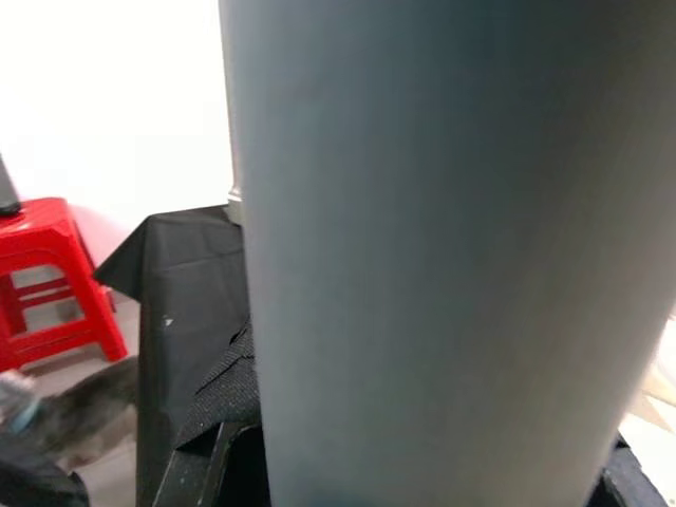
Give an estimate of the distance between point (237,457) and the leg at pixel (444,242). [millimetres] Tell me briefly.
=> Around 47 millimeters.
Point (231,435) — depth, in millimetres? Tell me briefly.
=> I'd say 65 millimeters.
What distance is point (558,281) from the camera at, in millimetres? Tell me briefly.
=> Roughly 43 millimeters from the viewpoint.
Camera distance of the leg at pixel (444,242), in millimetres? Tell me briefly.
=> 42 millimeters.
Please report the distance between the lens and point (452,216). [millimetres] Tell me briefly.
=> Approximately 41 millimeters.
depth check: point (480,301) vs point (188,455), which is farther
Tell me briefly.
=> point (188,455)
